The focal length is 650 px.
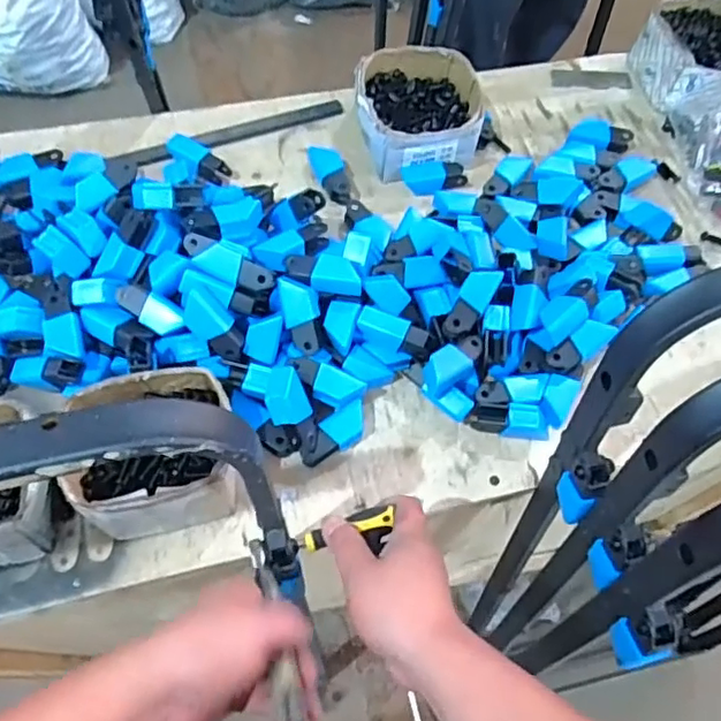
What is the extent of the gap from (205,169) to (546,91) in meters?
0.547

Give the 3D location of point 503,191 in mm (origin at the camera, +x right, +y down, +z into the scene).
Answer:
(192, -226, 869)

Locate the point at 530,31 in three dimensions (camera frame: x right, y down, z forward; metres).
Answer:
(0.477, -0.923, 1.823)

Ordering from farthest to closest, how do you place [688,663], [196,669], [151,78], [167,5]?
1. [167,5]
2. [688,663]
3. [151,78]
4. [196,669]

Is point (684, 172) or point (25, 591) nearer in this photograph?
point (25, 591)

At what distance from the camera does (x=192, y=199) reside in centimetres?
75.3

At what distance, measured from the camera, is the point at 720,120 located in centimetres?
98.3

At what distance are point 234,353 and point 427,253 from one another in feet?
0.846

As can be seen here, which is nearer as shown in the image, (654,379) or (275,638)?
(275,638)

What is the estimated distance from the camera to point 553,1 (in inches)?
69.05

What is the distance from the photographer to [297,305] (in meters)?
0.690

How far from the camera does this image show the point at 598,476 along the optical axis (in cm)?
55.6

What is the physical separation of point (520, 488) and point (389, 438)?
0.481 ft

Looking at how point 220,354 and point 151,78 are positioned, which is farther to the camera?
point 151,78

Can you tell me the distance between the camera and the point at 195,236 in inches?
28.12

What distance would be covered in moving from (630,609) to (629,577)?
0.027 metres

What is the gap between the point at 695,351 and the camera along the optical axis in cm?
78.3

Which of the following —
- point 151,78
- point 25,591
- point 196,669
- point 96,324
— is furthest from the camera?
point 151,78

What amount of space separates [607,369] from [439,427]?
25.0cm

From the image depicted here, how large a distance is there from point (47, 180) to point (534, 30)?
4.950ft

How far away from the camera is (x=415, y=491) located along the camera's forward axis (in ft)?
2.224

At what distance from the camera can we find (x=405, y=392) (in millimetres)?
733

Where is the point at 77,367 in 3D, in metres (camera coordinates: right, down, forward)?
(-0.292, 0.008, 0.670)
